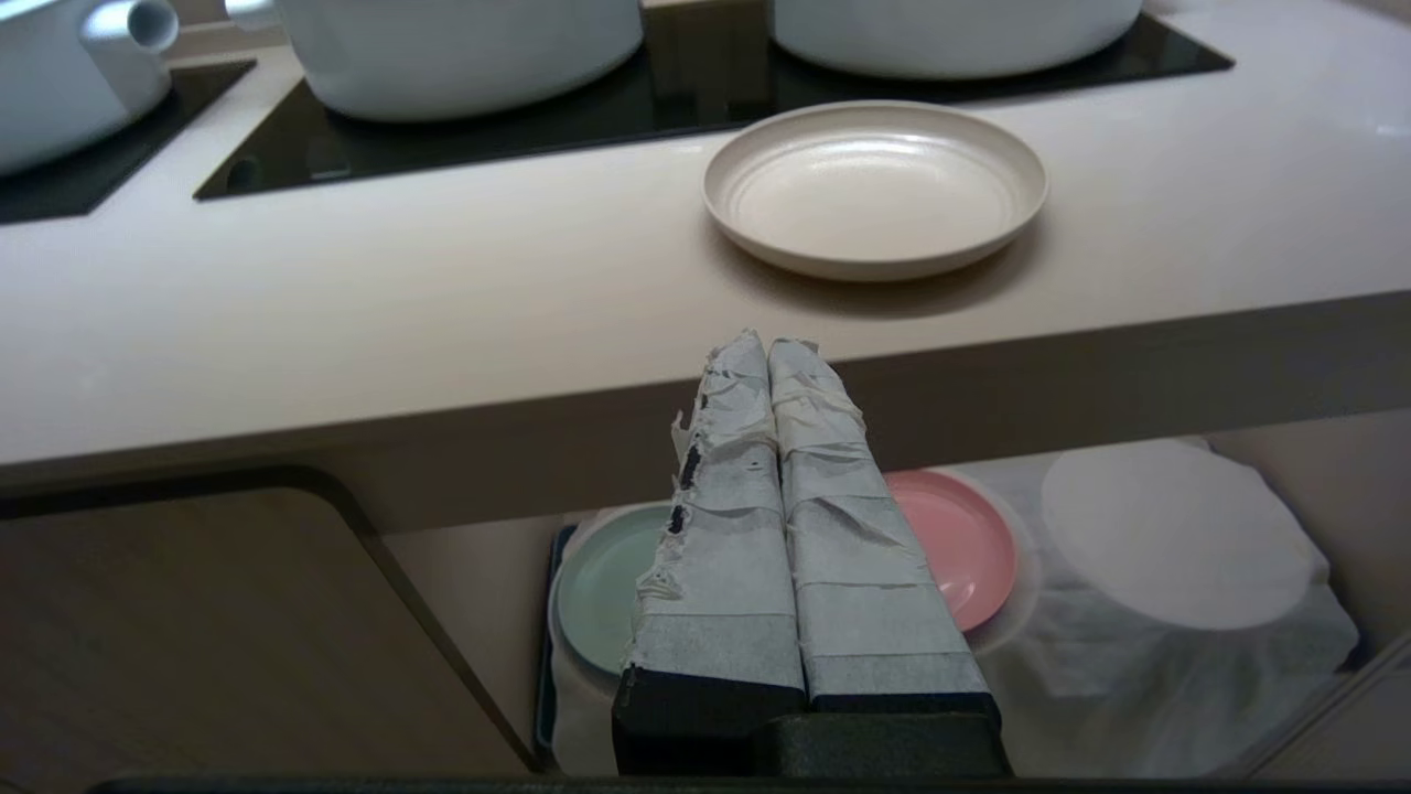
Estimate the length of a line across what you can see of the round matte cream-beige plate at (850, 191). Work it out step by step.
Real size ~ 19.5 cm
Edges: (704, 191), (1047, 191)
Size in the image = 1047 - 704 = 343 px
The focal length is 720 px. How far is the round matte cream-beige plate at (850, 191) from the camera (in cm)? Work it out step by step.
Depth = focal length * real size / size in the image = 720 * 19.5 / 343 = 40.9 cm
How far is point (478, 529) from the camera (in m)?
0.590
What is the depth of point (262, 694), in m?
0.513
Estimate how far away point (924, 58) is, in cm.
53.9
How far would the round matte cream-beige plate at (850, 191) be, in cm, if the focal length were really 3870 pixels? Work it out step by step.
Depth = focal length * real size / size in the image = 3870 * 19.5 / 343 = 220.0 cm
